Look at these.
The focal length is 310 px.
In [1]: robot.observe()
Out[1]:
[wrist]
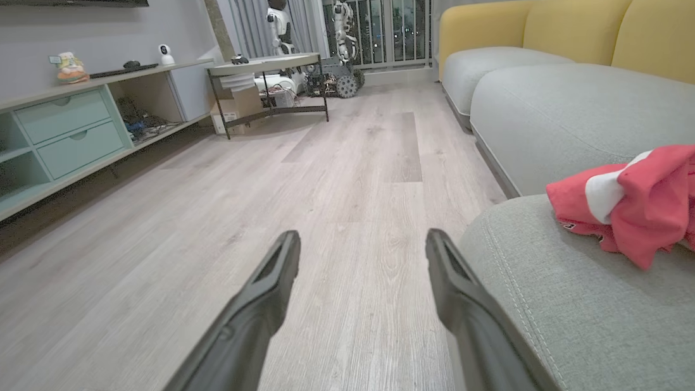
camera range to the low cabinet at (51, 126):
1.3 metres.
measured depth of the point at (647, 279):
0.3 metres.
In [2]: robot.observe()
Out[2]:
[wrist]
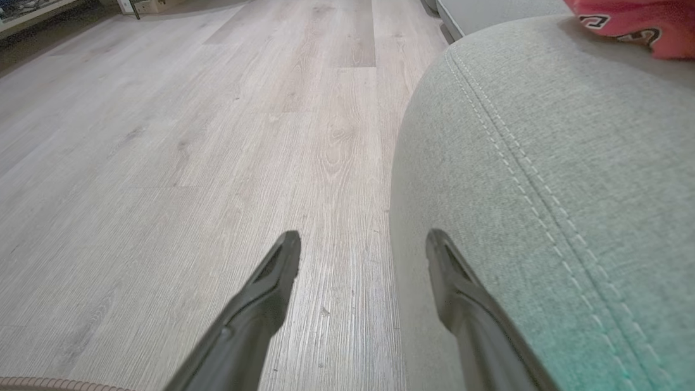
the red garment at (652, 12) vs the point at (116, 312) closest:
The red garment at (652, 12).
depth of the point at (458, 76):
0.3 metres.
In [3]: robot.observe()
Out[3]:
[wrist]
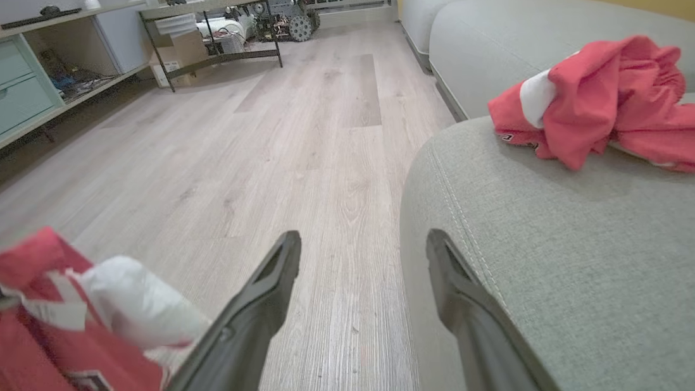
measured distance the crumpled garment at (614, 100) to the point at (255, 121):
1.4 metres.
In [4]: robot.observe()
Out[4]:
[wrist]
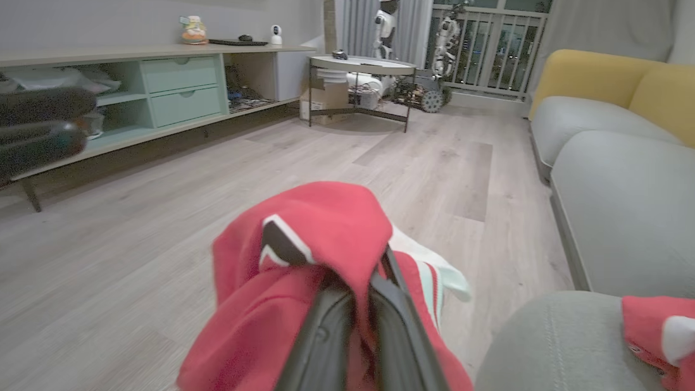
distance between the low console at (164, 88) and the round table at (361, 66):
1.3 metres.
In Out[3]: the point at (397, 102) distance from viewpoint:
1.5 metres.
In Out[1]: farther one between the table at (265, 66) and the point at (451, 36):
The point at (451, 36).
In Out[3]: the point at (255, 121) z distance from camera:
1.5 metres.
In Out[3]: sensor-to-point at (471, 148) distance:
0.4 metres.
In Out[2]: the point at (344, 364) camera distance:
0.4 metres.
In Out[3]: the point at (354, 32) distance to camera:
3.0 metres.
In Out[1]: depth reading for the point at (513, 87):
1.1 metres.
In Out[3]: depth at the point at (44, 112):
1.4 metres.
